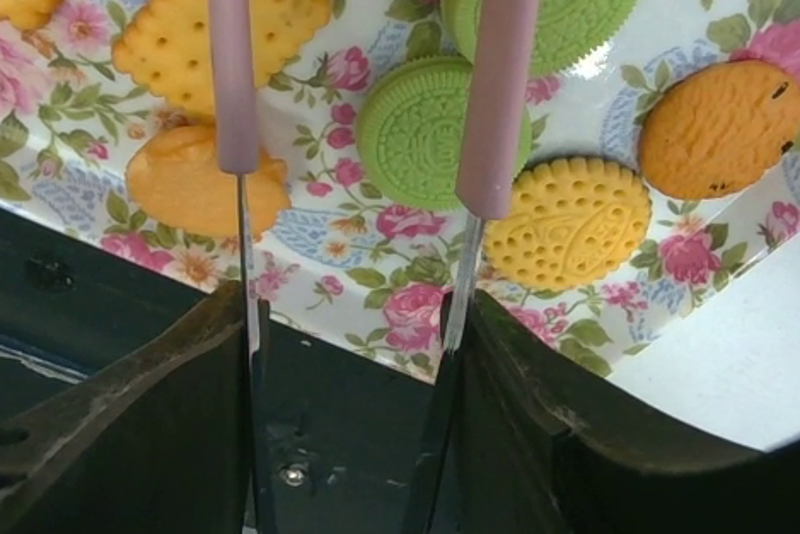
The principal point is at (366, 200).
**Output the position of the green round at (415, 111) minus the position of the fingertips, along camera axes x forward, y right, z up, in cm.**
[3.3, 1.5, 4.0]

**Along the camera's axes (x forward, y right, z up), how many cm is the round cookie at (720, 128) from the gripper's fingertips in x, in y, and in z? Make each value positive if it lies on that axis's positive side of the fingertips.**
[4.0, 9.4, 3.7]

